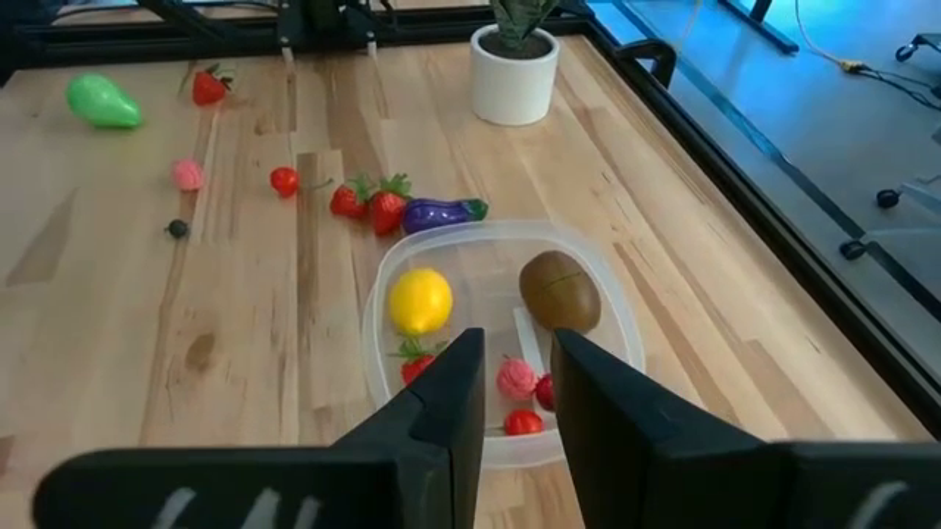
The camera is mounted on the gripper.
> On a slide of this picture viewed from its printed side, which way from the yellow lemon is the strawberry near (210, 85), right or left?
Left
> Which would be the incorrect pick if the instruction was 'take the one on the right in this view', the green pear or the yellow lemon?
The green pear
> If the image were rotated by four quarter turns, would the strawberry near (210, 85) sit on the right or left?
Left
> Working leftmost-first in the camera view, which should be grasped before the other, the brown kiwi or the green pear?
The green pear
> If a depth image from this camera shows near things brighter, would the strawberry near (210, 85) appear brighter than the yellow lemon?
No
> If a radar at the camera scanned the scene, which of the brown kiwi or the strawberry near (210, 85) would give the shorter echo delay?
The brown kiwi
